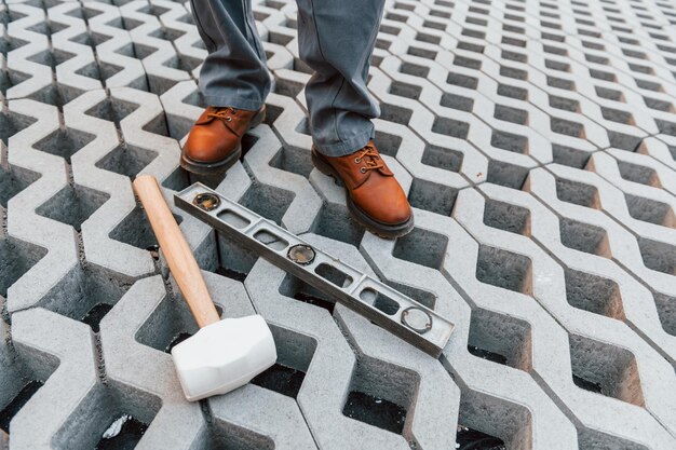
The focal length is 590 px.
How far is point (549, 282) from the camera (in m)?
0.912
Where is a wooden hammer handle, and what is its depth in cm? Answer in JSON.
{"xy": [176, 250], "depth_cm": 83.5}
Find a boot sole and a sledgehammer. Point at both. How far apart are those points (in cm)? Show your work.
Boot sole: at (359, 212), depth ≈ 96.7 cm
Sledgehammer: at (214, 337), depth ≈ 71.1 cm
Difference across the image ≈ 24.1 cm
Depth difference = 96.7 − 71.1 = 25.6 cm
Straight-line distance = √(difference across the image² + depth difference²) = √(24.1² + 25.6²) = 35.2 cm
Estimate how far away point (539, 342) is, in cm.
83.0
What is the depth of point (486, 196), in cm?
106.7
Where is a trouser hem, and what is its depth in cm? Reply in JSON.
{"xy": [346, 145], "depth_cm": 97.6}
